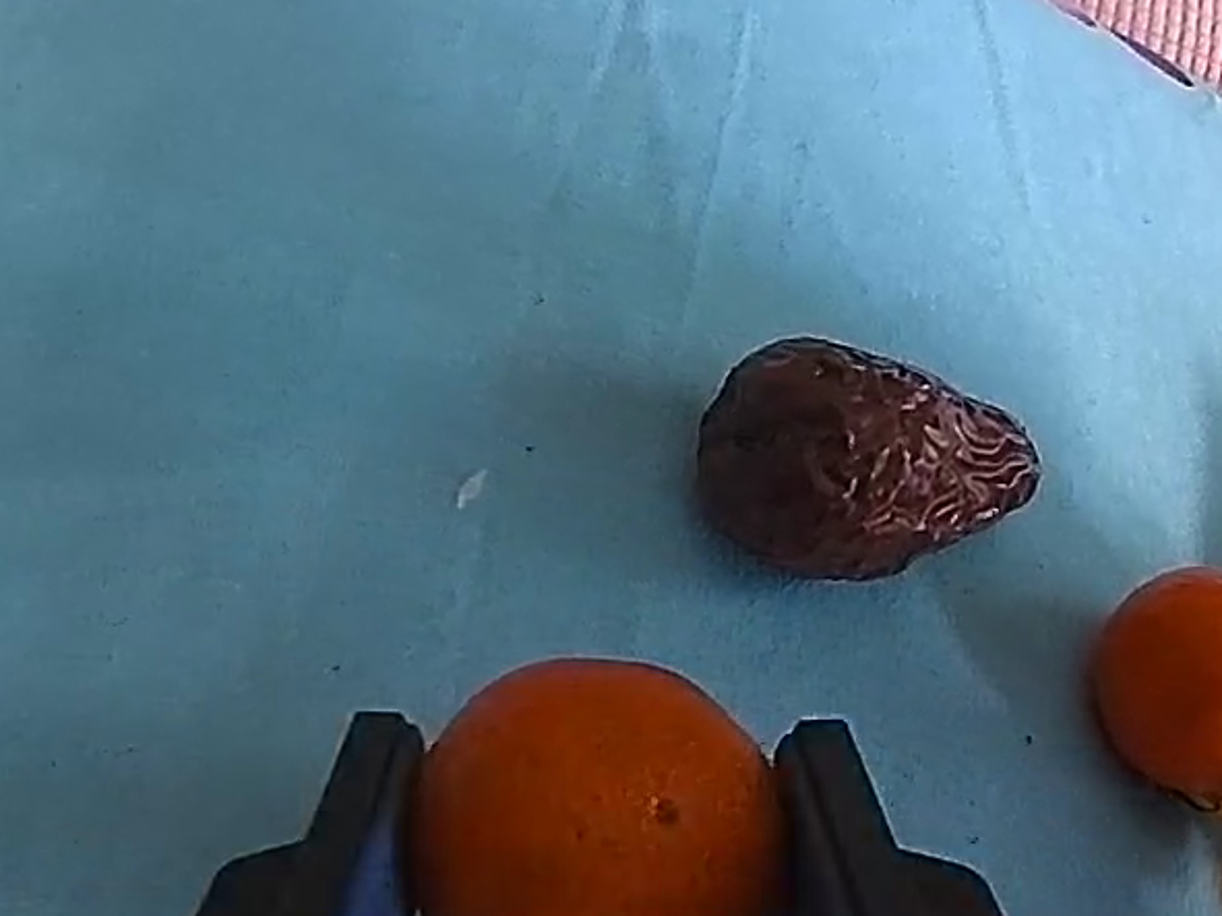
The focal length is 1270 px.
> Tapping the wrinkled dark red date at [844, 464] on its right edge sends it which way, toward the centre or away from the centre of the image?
toward the centre
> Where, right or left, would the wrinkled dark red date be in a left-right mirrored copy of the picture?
left
